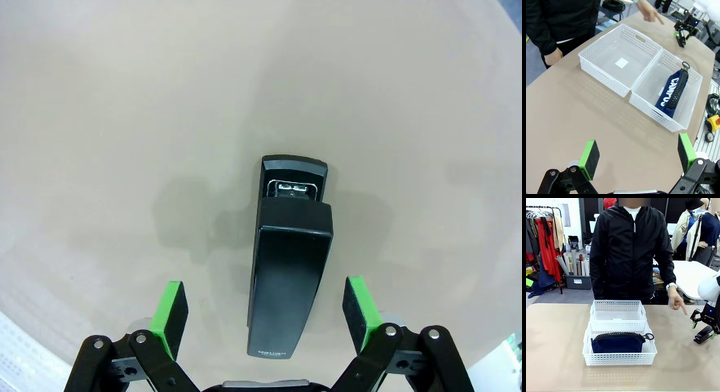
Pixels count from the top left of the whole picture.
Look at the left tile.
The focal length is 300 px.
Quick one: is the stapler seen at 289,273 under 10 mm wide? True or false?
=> false
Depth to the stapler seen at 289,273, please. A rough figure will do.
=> 0.12 m from the camera.
